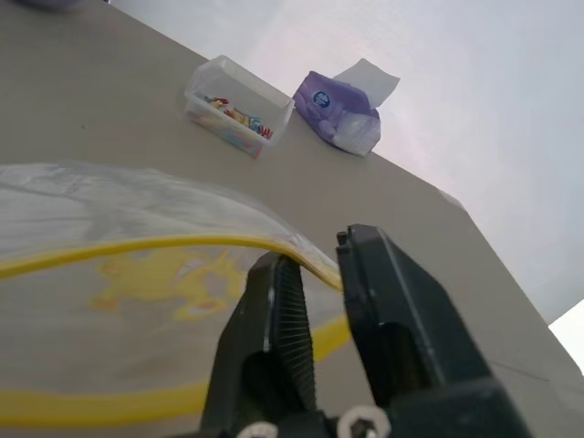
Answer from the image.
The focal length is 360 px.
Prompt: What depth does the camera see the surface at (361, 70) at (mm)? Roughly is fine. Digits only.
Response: 564

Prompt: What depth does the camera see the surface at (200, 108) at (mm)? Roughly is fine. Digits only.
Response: 354

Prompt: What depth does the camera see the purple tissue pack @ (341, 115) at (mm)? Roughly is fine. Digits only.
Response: 528

